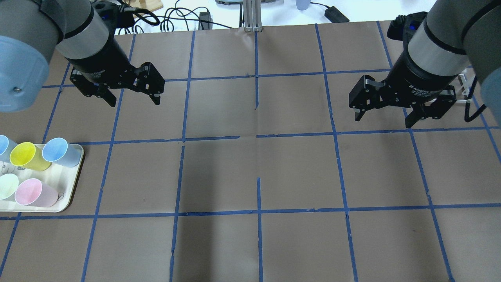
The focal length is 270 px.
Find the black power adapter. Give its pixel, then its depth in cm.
(205, 22), 118.6 cm
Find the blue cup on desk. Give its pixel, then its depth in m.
(301, 4), 1.188 m
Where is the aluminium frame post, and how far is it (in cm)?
(252, 8), 97.0 cm
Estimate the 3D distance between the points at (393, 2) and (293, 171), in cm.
93.9
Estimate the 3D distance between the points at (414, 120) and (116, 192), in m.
0.803
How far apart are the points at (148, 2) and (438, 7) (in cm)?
129.1
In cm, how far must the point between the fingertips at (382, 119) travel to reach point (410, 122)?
4.6
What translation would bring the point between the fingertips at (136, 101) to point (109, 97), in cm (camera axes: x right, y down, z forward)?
-4.5, -0.5, -1.7
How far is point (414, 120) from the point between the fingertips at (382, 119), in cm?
5.3
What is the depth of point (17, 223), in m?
0.806
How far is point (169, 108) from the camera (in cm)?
94.7
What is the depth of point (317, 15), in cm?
118.9
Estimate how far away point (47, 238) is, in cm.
78.8
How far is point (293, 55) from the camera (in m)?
1.010
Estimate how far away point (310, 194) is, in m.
0.797
